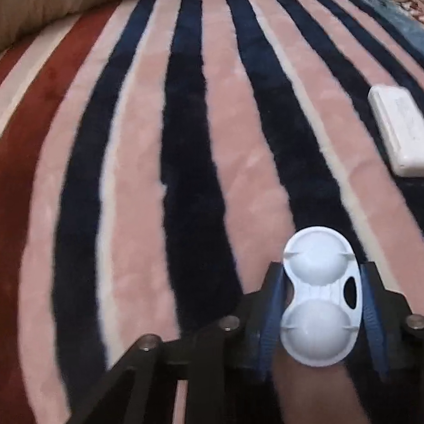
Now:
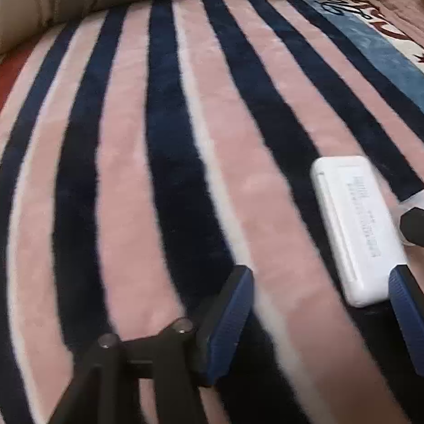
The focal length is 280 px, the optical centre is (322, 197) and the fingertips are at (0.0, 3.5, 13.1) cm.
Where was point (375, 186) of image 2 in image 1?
[414, 104]
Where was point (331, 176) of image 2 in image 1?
[383, 95]
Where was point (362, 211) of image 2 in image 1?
[406, 116]
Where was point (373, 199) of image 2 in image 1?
[413, 112]
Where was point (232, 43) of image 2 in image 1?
[299, 16]
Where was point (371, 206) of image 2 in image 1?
[412, 115]
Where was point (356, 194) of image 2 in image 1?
[401, 107]
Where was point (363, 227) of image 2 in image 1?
[406, 123]
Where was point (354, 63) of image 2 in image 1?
[397, 40]
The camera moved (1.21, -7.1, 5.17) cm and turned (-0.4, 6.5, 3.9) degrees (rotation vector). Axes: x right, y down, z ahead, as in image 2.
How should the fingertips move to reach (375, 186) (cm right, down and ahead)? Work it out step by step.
In image 1: (414, 104)
Lens distortion: too large to triangulate
Depth by eye ≈ 15.3 cm
Right of the camera = (x - centre x) * depth / focal length = (375 - 322) * 15.3 / 280 = 2.9 cm
Down from the camera = (y - centre y) * depth / focal length = (186 - 197) * 15.3 / 280 = -0.6 cm
Offset = (right, down, depth) - fingertips = (2.9, -0.6, 15.3) - (0.0, 3.5, 13.1) = (2.9, -4.1, 2.2) cm
Between the fingers? no
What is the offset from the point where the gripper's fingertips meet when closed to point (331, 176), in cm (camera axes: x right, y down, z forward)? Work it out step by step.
In image 1: (383, 95)
Lens distortion: too large to triangulate
Depth by eye ≈ 14.9 cm
Right of the camera = (x - centre x) * depth / focal length = (331 - 322) * 14.9 / 280 = 0.5 cm
Down from the camera = (y - centre y) * depth / focal length = (176 - 197) * 14.9 / 280 = -1.1 cm
Offset = (right, down, depth) - fingertips = (0.5, -1.1, 14.9) - (0.0, 3.5, 13.1) = (0.5, -4.6, 1.8) cm
Between the fingers? no
